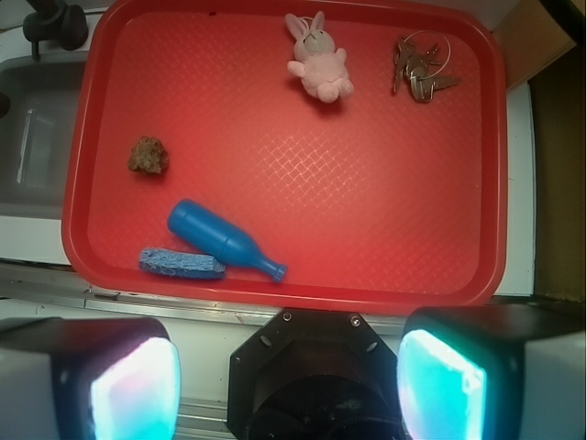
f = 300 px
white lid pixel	Not found
rock (x, y)	<148, 155>
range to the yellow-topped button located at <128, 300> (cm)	Yellow-topped button not visible
distance from camera to the surface at <465, 259> (cm)	28.7
sensor-to-blue bottle distance (cm)	26.7
pixel of the pink bunny	<317, 60>
